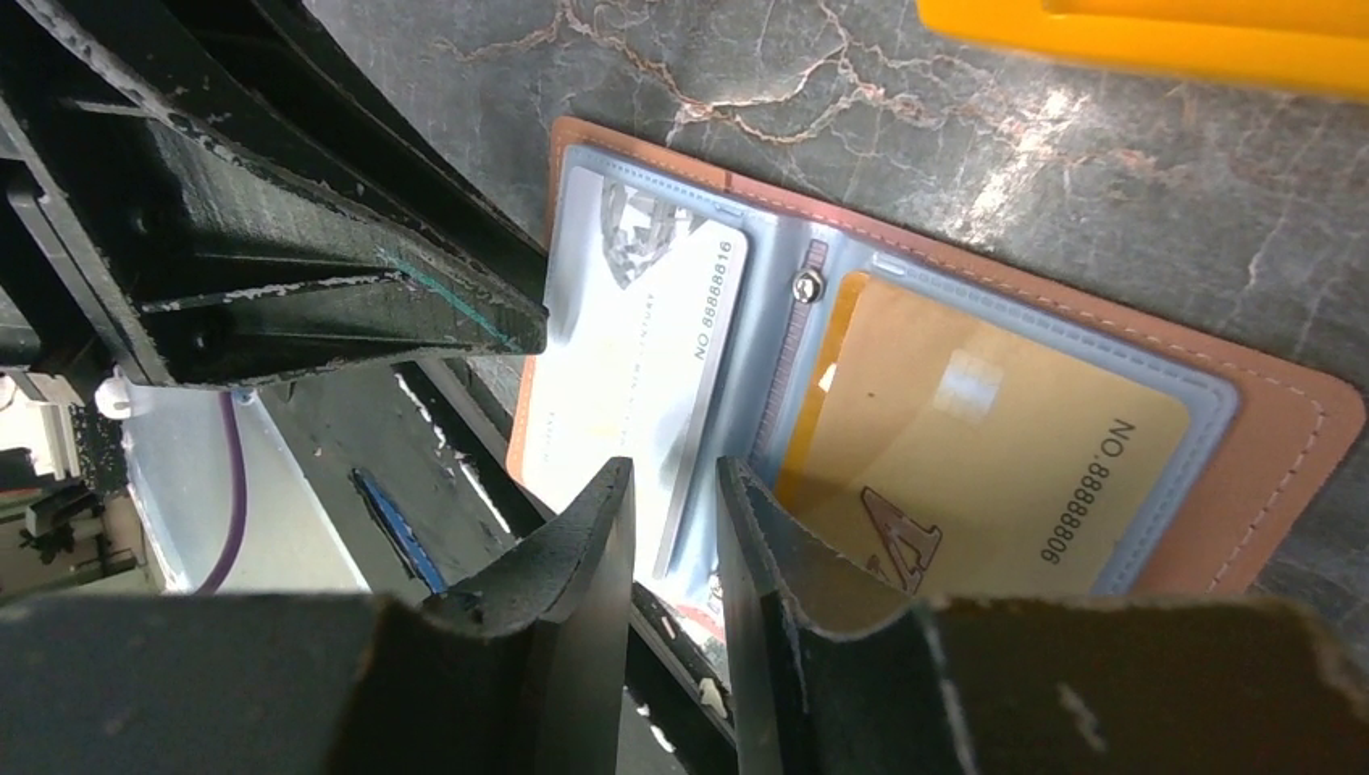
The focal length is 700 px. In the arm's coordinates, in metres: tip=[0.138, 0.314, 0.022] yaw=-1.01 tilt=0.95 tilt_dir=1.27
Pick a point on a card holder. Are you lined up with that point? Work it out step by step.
Card holder: at (1276, 469)
Where the gripper would land, going straight down: (697, 462)
Error right in the image ~ 0.096 m
Error up in the image ~ 0.019 m
Image right, in the arm's axes = (cos(yaw), sin(yaw)) = (cos(-1.01), sin(-1.01)) = (0.532, -0.847)
Image up, in the arm's axes = (-sin(yaw), cos(yaw)) = (0.847, 0.532)
Move = error right * image right + error up * image up = 0.096 * (0.532, -0.847) + 0.019 * (0.847, 0.532) = (0.067, -0.071) m
New position = tip + move = (0.138, 0.314) + (0.067, -0.071) = (0.205, 0.243) m
Length of the move = sqrt(0.067**2 + (-0.071)**2) = 0.098 m
Lined up (within 0.02 m)? 0.098 >= 0.02, so no
